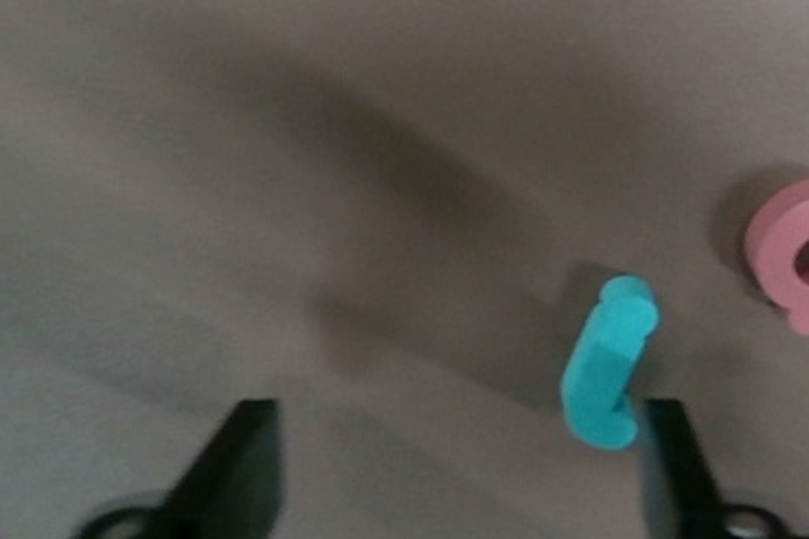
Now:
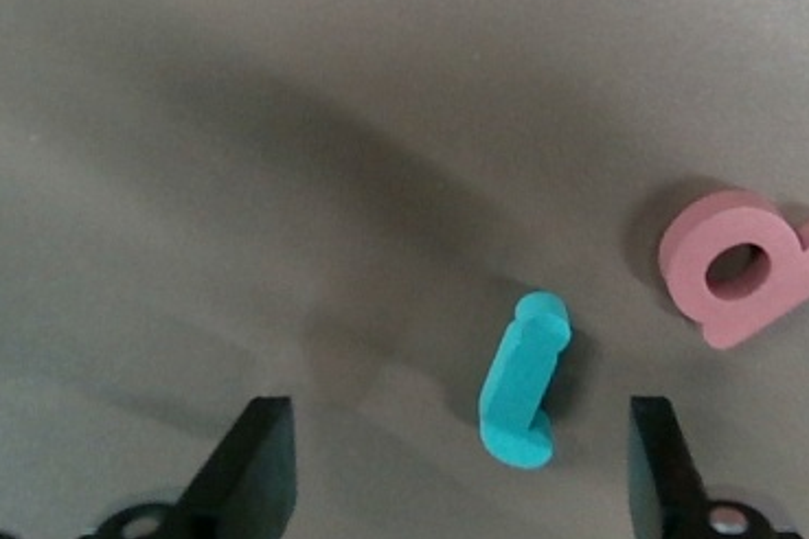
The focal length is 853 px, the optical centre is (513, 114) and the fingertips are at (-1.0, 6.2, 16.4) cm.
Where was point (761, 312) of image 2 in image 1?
out of view
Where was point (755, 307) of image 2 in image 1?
out of view
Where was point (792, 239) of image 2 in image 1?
out of view
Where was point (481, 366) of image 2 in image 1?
[559, 350]
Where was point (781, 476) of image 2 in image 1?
out of view
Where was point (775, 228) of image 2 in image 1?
out of view
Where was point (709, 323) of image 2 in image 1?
[796, 309]
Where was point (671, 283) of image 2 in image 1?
[758, 269]
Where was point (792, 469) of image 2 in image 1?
out of view
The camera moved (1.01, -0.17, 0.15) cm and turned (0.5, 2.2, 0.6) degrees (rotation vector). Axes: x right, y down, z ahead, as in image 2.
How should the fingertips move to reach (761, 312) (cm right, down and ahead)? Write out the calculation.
Same point in image 1: out of view, so can't triangulate
Depth ≈ 15.1 cm
Right of the camera = (x − centre x) × depth / focal length = (761 − 513) × 15.1 / 853 = 4.4 cm
Down from the camera = (y − centre y) × depth / focal length = (312 − 114) × 15.1 / 853 = 3.5 cm
Offset = (right, down, depth) − fingertips = (4.4, 3.5, 15.1) − (-1.0, 6.2, 16.4) = (5.4, -2.7, -1.3) cm
Between the fingers? no
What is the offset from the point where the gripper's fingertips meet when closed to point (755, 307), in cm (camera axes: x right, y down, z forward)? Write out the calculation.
Same point in image 1: out of view, so can't triangulate
Depth ≈ 15.0 cm
Right of the camera = (x − centre x) × depth / focal length = (755 − 513) × 15.0 / 853 = 4.3 cm
Down from the camera = (y − centre y) × depth / focal length = (307 − 114) × 15.0 / 853 = 3.4 cm
Offset = (right, down, depth) − fingertips = (4.3, 3.4, 15.0) − (-1.0, 6.2, 16.4) = (5.3, -2.8, -1.4) cm
Between the fingers? no
